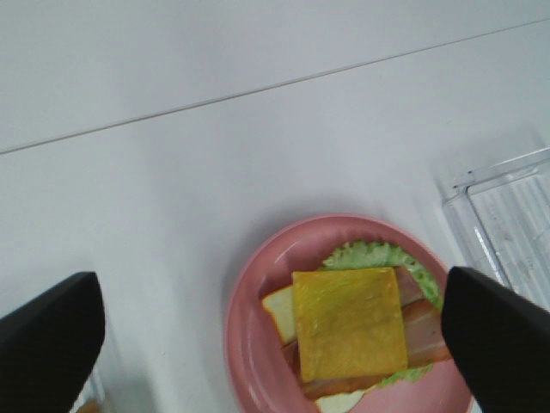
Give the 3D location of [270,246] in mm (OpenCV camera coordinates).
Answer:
(-3, 50, 358)

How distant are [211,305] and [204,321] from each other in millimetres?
14

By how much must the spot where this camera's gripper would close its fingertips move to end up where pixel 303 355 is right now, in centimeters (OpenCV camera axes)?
(2.3, 9.6, 20.3)

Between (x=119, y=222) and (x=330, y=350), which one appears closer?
(x=330, y=350)

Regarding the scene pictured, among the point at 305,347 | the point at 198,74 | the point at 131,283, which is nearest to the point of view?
the point at 305,347

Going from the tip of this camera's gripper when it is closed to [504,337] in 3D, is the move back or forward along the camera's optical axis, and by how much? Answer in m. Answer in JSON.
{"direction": "back", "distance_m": 0.026}

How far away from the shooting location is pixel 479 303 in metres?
0.103

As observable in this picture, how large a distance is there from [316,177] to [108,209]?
0.627 ft

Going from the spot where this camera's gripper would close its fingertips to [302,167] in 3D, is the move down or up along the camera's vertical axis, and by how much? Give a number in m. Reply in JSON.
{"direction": "up", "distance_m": 0.051}

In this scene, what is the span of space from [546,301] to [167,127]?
15.49 inches

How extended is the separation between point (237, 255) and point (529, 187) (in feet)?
0.993

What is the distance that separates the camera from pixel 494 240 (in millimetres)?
413

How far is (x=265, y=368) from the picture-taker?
13.76 inches

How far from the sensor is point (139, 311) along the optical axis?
1.163 ft

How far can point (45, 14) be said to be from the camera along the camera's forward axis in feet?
1.370

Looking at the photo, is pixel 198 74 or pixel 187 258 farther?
pixel 198 74

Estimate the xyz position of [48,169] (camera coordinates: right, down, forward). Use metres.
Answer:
(-0.198, -0.015, 0.376)

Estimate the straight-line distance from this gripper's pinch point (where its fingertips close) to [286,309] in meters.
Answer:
0.233

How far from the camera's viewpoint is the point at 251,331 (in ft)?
1.164

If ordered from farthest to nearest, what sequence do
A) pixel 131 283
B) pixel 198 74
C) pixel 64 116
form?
pixel 198 74 → pixel 64 116 → pixel 131 283

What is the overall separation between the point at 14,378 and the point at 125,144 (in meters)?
0.331

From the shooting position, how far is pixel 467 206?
0.419m

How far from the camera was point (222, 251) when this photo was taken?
37.7 centimetres

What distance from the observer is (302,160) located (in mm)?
410

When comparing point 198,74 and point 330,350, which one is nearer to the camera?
point 330,350

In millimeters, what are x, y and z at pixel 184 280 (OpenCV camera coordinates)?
(-77, 80, 366)

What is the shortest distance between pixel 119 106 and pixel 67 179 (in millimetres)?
82
